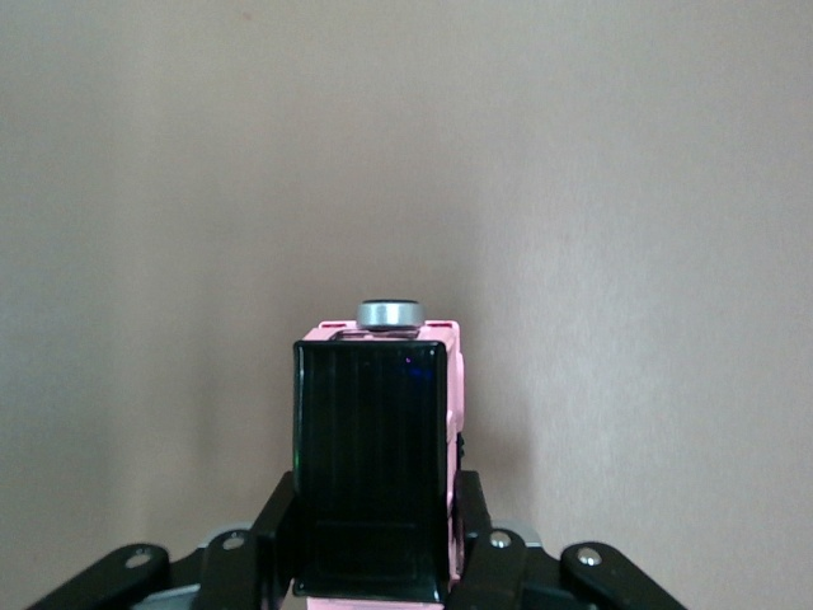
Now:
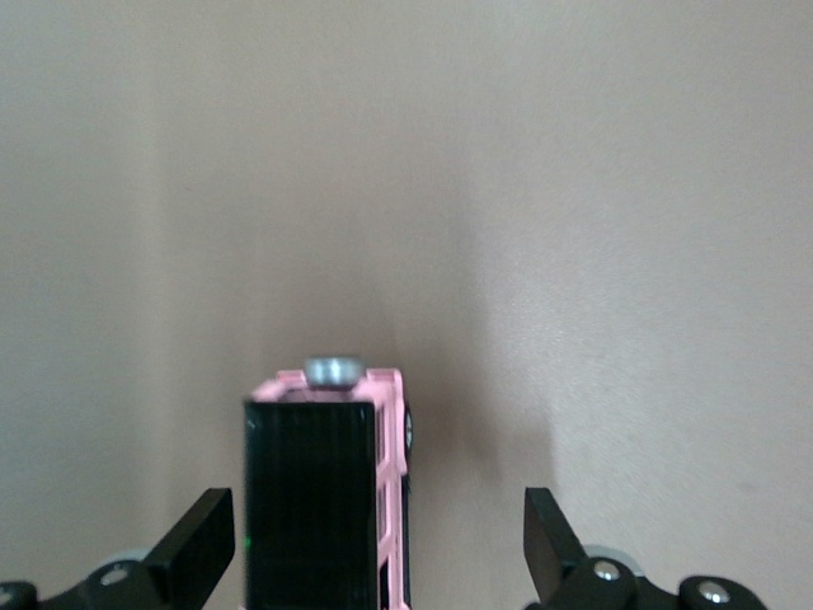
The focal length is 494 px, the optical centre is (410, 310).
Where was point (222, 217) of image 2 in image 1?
[294, 41]
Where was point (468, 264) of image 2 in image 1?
[553, 103]
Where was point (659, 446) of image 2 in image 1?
[741, 299]
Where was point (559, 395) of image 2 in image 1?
[640, 242]
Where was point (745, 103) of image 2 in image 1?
out of view
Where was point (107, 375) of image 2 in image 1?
[158, 200]
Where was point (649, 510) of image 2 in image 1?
[725, 363]
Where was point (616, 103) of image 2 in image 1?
out of view
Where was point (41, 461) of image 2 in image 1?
[83, 287]
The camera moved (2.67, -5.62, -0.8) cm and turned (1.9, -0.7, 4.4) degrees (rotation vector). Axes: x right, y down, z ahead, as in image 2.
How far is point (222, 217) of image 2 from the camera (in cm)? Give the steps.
In image 1: (294, 41)
Lens distortion: small
With the camera's turn undone = (294, 41) rotated by (-1.9, 0.7, -4.4) degrees = (283, 72)
Parallax in y = 72 - 217 = -145 px
Pixels from centre = 72 - 310 = -238 px
Depth = (focal length · move down - pixels from centre · move ahead) / parallax = (494 · (-5.62) - (-238) · (-0.8)) / (-145) = (-2776.28 - 190.4) / (-145) = -2966.68 / (-145) = 20.5 cm
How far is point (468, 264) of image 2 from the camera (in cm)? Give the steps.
In image 1: (553, 103)
Lens distortion: small
With the camera's turn undone = (553, 103) rotated by (-1.9, 0.7, -4.4) degrees = (542, 111)
Parallax in y = 111 - 264 = -153 px
Pixels from centre = 111 - 310 = -199 px
Depth = (focal length · move down - pixels from centre · move ahead) / parallax = (494 · (-5.62) - (-199) · (-0.8)) / (-153) = (-2776.28 - 159.2) / (-153) = -2935.48 / (-153) = 19.2 cm
